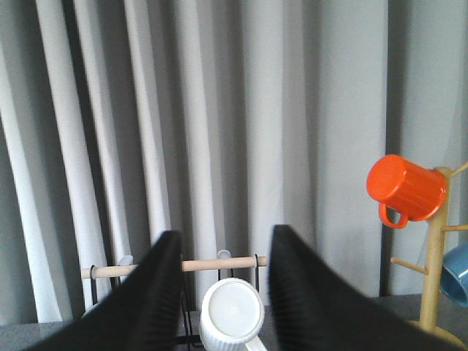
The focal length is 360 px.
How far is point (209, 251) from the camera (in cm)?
62.2
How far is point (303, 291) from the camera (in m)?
0.073
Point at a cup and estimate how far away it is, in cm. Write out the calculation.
Location: (232, 310)
Edge pixels: (200, 314), (264, 314)
Apparent size = 264 - 200 = 64 px
Physical size ≈ 7.4 cm
Distance = focal length × physical size / apparent size = 360 × 7.4 / 64 = 41.6 cm
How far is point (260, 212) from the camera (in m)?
0.624
